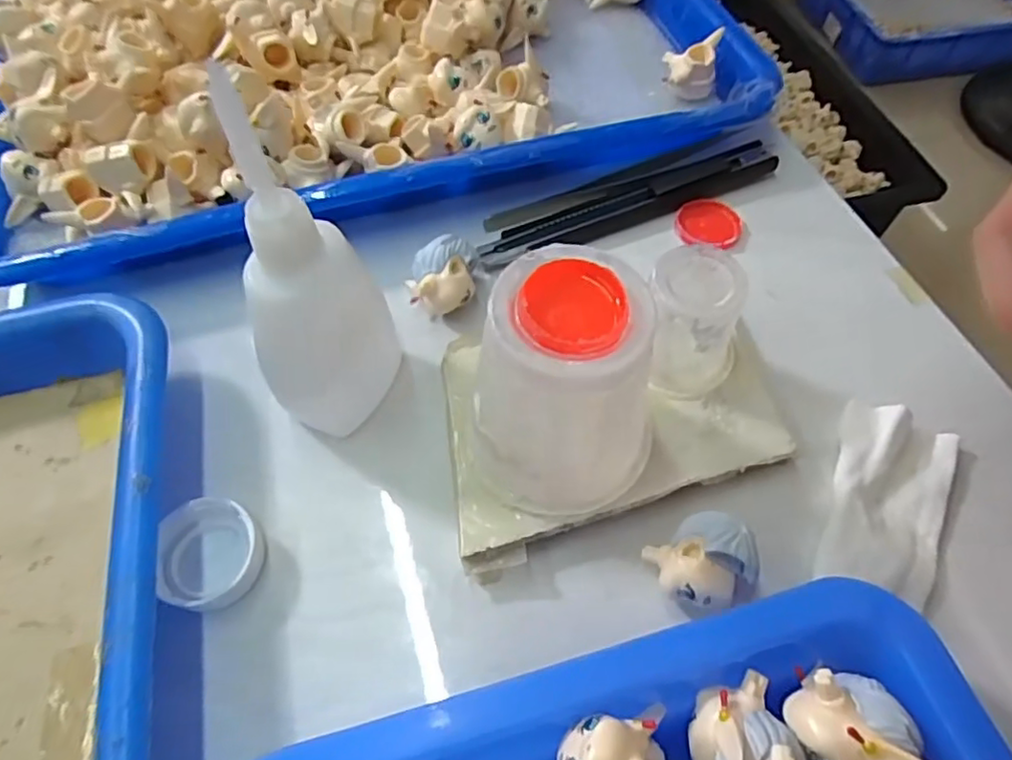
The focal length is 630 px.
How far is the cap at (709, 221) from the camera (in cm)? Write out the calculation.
Opposite edges: (674, 224), (743, 224)
Real span ≈ 2.8 cm
Apparent span = 743 - 674 = 69 px
Depth = focal length × real span / apparent span = 630 × 2.8 / 69 = 25.6 cm
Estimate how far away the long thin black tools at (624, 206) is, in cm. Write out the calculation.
Opposite edges: (476, 252), (766, 150)
Real span ≈ 12.6 cm
Apparent span = √((766 - 476)² + (252 - 150)²) = 307 px
Depth = focal length × real span / apparent span = 630 × 12.6 / 307 = 25.9 cm
